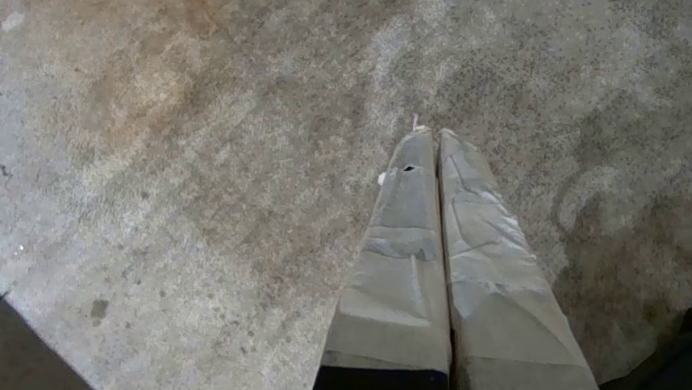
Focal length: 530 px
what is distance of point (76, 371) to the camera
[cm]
61.5 centimeters.
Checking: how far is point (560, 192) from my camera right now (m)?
The depth is 0.558 meters.
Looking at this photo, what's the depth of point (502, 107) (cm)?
Depth: 56.2 centimeters.
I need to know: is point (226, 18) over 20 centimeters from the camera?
yes
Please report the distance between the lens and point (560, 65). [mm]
Point (560, 65) sits about 555 millimeters away.
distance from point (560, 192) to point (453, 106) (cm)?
I get 15.0 centimeters.
